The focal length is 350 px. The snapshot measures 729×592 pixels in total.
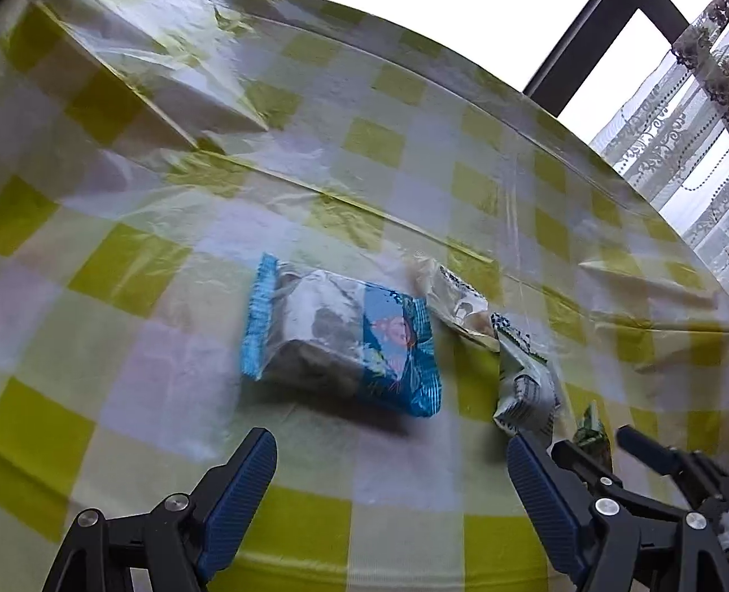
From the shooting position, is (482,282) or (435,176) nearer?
(482,282)

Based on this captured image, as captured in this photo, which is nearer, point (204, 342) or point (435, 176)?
point (204, 342)

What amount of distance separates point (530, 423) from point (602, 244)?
33.5cm

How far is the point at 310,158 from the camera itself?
0.926 ft

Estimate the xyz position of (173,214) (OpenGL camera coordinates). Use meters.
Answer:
(-0.122, 0.055, -0.195)

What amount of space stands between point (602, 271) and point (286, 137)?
0.378m

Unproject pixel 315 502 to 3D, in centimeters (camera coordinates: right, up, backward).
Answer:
(-2.1, -8.1, -12.0)

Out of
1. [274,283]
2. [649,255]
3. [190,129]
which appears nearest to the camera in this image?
[274,283]

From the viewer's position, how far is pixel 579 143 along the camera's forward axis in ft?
1.435

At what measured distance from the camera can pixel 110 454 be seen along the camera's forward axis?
0.098 meters

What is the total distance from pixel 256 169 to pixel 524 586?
1.070ft

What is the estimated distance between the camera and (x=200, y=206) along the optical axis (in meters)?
0.210

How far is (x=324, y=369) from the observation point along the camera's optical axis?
0.478 ft

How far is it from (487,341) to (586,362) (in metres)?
0.152

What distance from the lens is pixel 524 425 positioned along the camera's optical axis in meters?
0.169

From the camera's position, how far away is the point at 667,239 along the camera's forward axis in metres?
0.380

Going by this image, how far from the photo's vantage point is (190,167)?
22.7cm

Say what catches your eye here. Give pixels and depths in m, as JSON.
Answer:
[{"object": "white-green packet", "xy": [527, 395], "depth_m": 0.170}, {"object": "yellow-and-white checked tablecloth", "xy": [397, 541], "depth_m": 0.119}, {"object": "cream packet", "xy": [456, 302], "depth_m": 0.215}]
